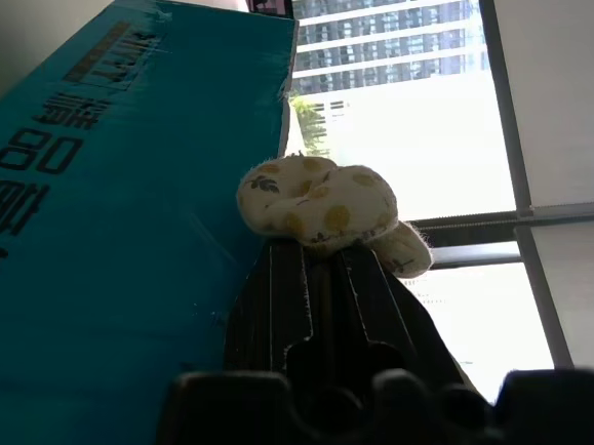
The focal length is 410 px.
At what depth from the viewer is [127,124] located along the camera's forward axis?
0.462 ft

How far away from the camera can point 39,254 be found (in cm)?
9.7

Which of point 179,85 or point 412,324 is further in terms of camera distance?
point 179,85

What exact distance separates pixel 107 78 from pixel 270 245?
0.117 metres

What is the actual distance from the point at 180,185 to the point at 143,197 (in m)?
0.011

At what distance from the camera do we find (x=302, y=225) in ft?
0.289

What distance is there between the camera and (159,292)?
9.3cm

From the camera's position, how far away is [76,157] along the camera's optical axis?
124 millimetres

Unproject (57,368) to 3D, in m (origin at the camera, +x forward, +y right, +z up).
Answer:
(0.080, -0.049, -0.030)

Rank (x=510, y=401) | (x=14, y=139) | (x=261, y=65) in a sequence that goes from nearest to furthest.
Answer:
1. (x=510, y=401)
2. (x=14, y=139)
3. (x=261, y=65)

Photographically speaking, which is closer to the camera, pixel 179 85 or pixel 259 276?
pixel 259 276

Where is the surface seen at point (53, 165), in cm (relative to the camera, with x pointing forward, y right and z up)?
(11.9, -7.3, 1.7)

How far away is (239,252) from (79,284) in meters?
0.038

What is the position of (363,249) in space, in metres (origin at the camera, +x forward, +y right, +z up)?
(0.085, 0.014, -0.006)

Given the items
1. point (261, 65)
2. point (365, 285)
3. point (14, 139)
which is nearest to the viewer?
point (365, 285)

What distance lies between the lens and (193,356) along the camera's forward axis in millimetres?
85

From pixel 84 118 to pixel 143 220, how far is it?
58 millimetres

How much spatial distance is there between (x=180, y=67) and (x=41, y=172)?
3.23 inches

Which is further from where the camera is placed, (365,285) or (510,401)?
(365,285)

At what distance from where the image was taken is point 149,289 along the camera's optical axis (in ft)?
0.306

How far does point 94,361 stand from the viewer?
82 mm

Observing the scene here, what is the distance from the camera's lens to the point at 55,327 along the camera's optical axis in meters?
0.086

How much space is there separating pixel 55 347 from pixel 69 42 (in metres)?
0.145
